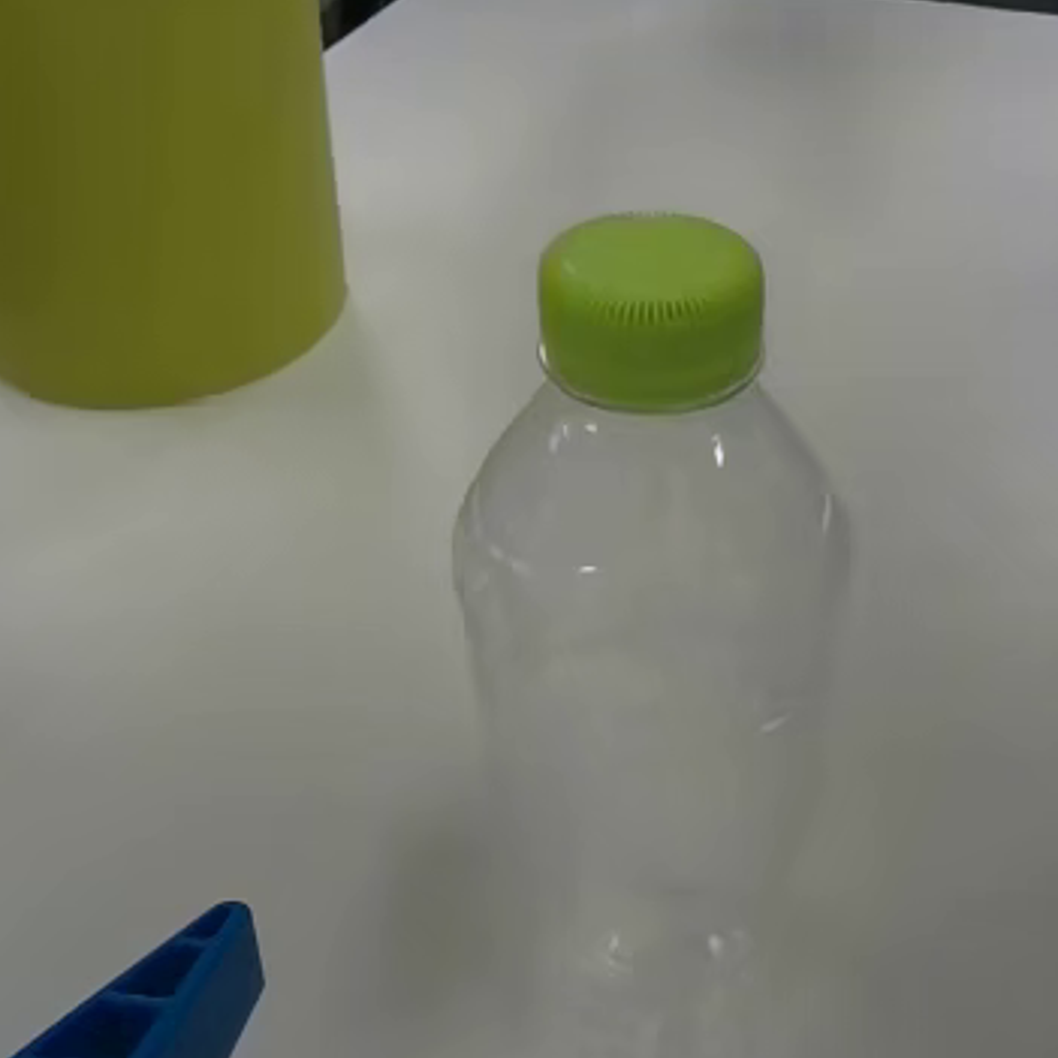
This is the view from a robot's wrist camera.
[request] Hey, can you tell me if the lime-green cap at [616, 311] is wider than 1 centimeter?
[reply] yes
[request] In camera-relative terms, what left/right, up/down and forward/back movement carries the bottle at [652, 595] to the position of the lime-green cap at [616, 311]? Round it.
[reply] 0 centimeters to the left / 4 centimeters up / 2 centimeters back
